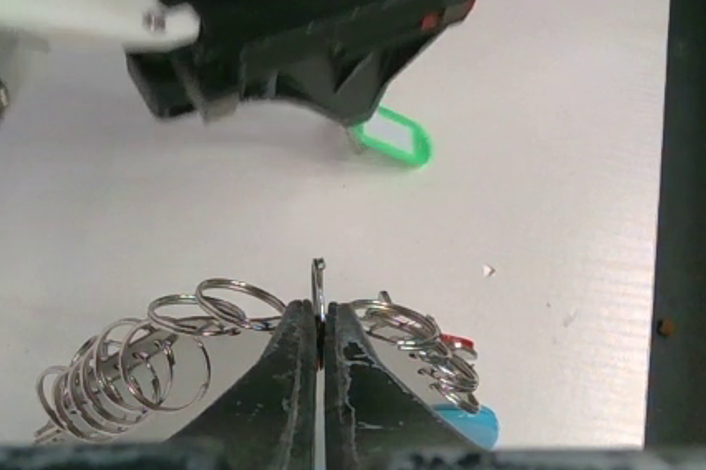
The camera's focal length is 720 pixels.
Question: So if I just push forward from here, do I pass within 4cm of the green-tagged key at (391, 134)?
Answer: no

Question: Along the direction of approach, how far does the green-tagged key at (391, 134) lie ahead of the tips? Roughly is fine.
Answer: 16cm or so.

